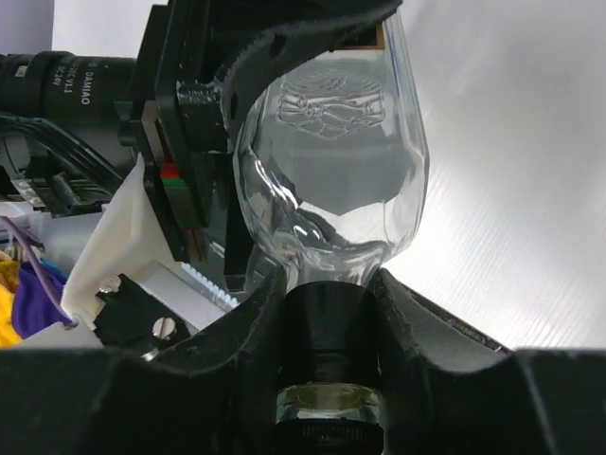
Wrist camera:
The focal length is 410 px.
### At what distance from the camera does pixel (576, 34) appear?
10.8 in

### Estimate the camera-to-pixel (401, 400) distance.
3.1 in

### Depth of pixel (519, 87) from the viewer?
11.8 in

